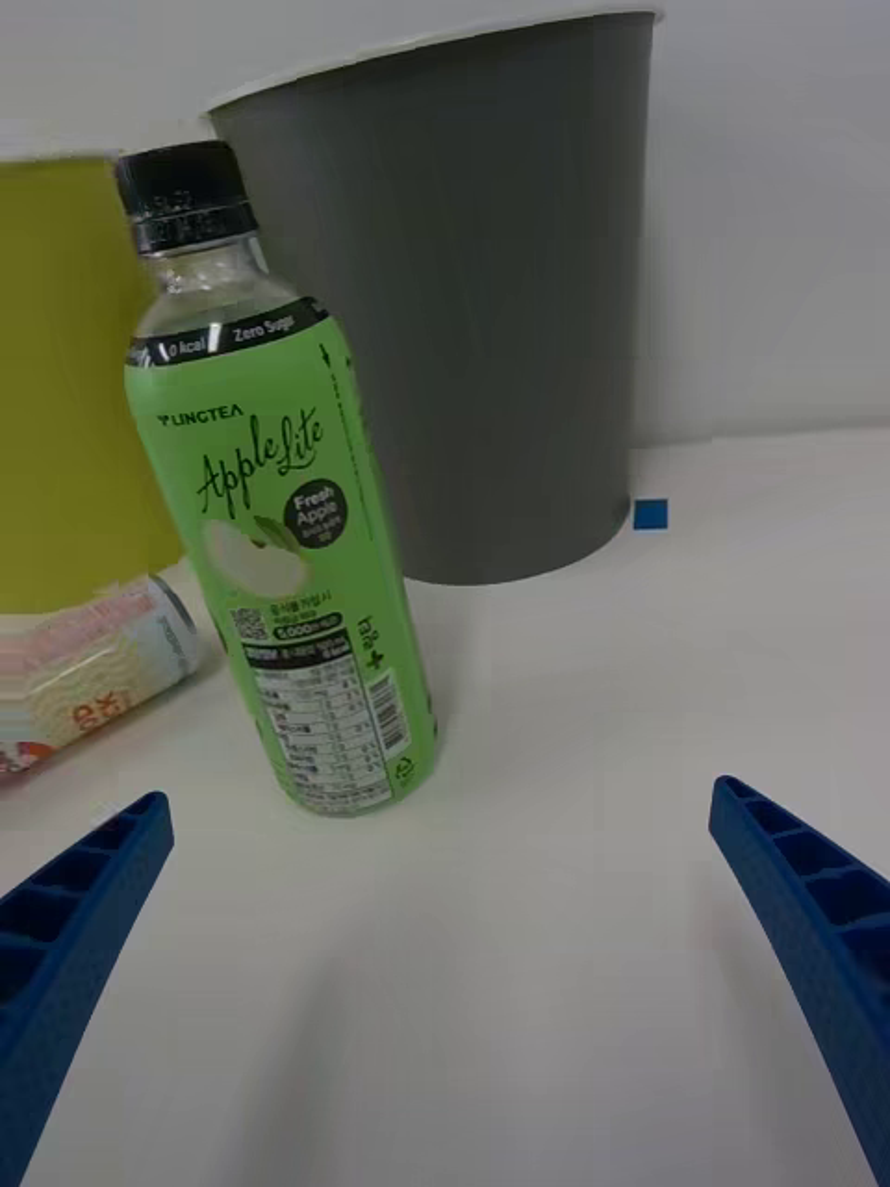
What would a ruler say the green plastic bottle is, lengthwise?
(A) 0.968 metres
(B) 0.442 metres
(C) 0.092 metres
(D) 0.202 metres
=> (D) 0.202 metres
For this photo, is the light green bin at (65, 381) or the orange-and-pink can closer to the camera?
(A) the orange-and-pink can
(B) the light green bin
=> (A) the orange-and-pink can
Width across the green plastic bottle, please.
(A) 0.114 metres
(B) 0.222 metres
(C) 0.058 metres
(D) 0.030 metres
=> (C) 0.058 metres
